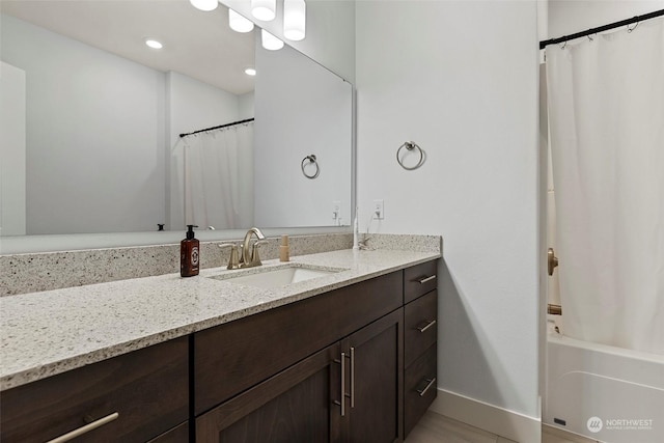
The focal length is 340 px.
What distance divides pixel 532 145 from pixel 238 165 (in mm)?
1356

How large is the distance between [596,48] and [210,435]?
226cm

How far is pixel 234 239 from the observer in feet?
4.68

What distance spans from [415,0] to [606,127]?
3.99ft

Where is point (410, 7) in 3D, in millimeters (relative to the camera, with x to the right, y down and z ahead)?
(450, -1227, 1927)

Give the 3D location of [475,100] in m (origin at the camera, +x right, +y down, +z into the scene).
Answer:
(0.73, -0.62, 1.71)

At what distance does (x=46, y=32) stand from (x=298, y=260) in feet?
3.68

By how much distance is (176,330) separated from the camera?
1.97ft

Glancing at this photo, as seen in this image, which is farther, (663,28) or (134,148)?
(663,28)

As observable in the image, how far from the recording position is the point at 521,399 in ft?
5.24

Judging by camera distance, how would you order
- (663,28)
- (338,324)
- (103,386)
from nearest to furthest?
(103,386) → (338,324) → (663,28)

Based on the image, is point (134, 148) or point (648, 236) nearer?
point (134, 148)

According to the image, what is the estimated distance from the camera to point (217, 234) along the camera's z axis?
137 cm

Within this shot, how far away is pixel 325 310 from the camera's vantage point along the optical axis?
97cm

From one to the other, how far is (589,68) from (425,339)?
1.59 metres

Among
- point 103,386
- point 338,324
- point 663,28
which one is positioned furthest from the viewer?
point 663,28

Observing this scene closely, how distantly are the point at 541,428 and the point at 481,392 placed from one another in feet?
0.91

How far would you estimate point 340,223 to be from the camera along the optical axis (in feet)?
6.66

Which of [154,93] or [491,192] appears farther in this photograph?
[491,192]

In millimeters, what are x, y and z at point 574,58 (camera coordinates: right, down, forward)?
(1239, -833, 1717)

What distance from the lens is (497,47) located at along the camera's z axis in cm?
167

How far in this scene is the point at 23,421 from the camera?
44 cm

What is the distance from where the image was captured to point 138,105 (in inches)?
43.6
